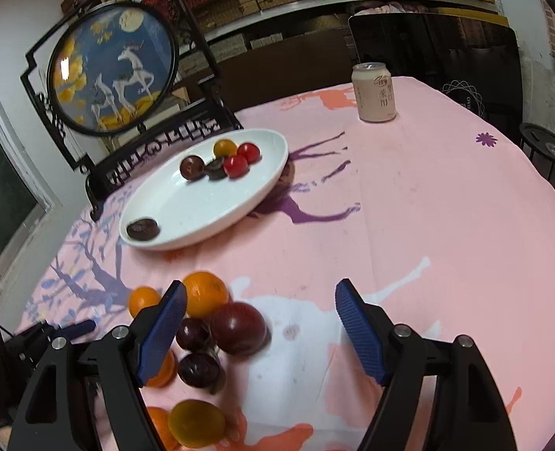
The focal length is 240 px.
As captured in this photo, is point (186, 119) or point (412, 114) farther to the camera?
point (186, 119)

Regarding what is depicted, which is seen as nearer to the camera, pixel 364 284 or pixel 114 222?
pixel 364 284

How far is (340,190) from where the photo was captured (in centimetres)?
24.4

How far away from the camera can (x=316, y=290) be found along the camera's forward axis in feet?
0.576

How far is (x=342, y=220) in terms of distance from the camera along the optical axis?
8.46 inches

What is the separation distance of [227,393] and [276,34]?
49.64 inches

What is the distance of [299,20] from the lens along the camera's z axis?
0.832 metres

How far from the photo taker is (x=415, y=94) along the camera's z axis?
14.52 inches

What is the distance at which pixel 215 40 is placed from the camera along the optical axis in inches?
35.23

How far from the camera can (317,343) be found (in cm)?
14.6

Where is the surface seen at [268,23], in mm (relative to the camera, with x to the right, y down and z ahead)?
(-24, -975, 853)

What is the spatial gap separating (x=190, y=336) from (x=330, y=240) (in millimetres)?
137

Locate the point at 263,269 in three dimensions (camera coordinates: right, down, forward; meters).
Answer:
(-0.012, 0.038, 0.206)

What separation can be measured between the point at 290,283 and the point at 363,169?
0.155 metres

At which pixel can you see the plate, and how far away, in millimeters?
(196, 215), 283 millimeters

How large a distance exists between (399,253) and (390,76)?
27.9 cm

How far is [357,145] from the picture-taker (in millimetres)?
294

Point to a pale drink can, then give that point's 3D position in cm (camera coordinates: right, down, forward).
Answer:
(373, 93), at (14.6, -19.3, 29.5)

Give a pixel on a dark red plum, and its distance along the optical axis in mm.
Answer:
[238, 328], 138 mm

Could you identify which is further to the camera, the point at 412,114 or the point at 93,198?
the point at 93,198
